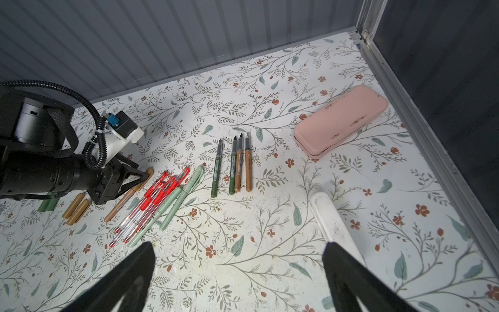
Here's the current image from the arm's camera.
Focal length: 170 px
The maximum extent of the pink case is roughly 16.8 cm.
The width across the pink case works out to 7.1 cm.
